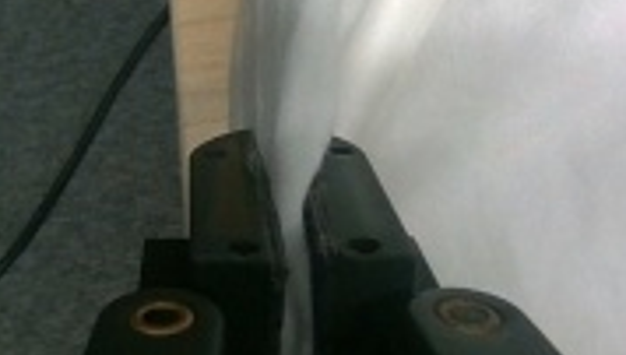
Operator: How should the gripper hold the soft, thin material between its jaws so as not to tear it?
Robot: Grip gently and avoid sharp pulls
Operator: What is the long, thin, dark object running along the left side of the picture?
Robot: A black cable
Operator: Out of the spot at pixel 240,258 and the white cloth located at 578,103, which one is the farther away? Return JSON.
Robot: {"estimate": "white cloth located at 578,103"}
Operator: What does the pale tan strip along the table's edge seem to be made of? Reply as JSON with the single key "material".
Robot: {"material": "wood"}
